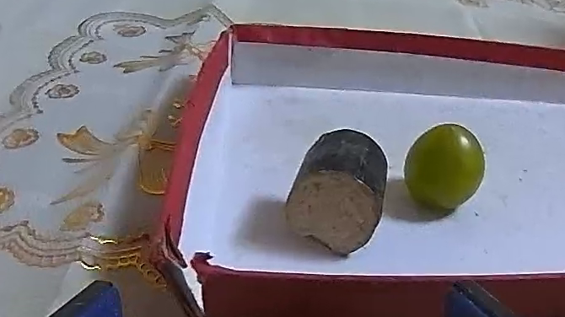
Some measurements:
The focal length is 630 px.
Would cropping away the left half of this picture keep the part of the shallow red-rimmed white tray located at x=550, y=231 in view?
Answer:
Yes
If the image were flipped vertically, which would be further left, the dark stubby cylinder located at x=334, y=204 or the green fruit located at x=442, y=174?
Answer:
The dark stubby cylinder
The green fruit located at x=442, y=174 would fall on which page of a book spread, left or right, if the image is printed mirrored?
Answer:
Left
